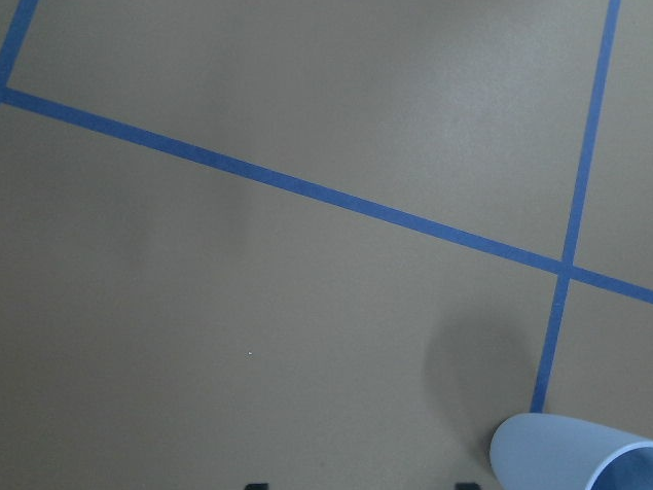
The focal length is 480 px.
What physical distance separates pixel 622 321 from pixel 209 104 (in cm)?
33.8

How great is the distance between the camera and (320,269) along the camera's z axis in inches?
12.56

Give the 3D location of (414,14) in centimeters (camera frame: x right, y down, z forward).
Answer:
(6.4, -16.6, 34.6)

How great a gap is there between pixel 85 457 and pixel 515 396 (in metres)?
0.284

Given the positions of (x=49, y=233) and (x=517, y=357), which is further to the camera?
(x=517, y=357)

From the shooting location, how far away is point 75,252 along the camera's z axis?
11.49 inches

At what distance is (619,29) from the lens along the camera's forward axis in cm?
37.8

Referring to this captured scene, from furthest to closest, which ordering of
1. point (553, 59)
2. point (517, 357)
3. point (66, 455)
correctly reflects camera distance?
point (553, 59)
point (517, 357)
point (66, 455)

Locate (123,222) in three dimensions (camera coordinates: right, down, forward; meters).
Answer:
(-0.126, -0.014, 0.298)

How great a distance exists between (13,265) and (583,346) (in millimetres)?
387

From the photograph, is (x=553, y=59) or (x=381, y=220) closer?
(x=381, y=220)

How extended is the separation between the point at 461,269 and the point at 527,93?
0.469 ft

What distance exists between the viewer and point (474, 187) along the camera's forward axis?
34.4cm

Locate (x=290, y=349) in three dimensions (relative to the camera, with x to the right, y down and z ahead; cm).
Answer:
(-2.3, 6.8, 31.2)

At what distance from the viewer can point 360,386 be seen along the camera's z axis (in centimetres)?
31.8

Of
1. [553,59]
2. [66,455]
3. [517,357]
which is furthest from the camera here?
[553,59]

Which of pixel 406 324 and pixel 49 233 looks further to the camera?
pixel 406 324

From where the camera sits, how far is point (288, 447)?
0.307 metres

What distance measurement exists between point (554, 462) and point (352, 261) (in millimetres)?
165

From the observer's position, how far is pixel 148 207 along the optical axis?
11.88 inches

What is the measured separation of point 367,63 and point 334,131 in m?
0.055

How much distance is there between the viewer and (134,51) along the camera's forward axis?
307mm

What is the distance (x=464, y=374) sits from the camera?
0.332 meters
